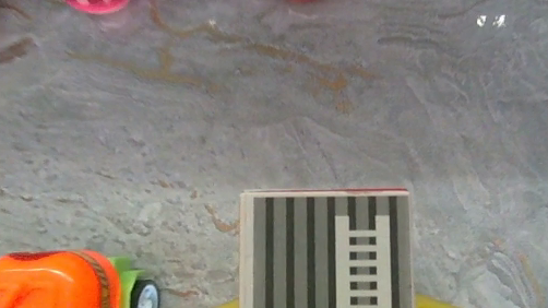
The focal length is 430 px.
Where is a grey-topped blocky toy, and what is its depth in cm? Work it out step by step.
Location: (328, 291)
Endpoints: (241, 289), (413, 289)
Span in pixels = 413 - 241 = 172 px
Real span ~ 2.5 cm
Depth = focal length * real span / span in pixels = 430 * 2.5 / 172 = 6.2 cm
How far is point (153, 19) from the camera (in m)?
0.129
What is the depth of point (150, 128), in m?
0.122
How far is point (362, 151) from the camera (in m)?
0.117
